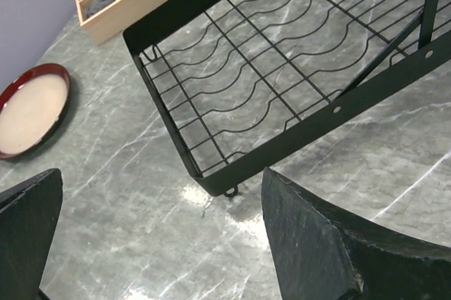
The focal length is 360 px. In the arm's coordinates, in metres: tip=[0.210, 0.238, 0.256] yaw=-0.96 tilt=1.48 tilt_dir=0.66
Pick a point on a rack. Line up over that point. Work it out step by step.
Rack: at (299, 35)
Where the gripper would land: (289, 285)
Offset right in the image ≈ 0.066 m
Offset up in the image ≈ 0.297 m
Image right, in the arm's axes = (cos(yaw), sin(yaw)) = (cos(-0.96), sin(-0.96)) = (0.574, -0.819)
Image up, in the arm's axes = (-sin(yaw), cos(yaw)) = (0.819, 0.574)
Move = offset right × image right + offset up × image up = 0.066 × (0.574, -0.819) + 0.297 × (0.819, 0.574) = (0.281, 0.116) m
New position = tip + move = (0.210, 0.238) + (0.281, 0.116) = (0.491, 0.354) m
Length of the move = √(0.281² + 0.116²) = 0.304 m
Already lined up (within 0.02 m)? 0.304 ≥ 0.02, so no
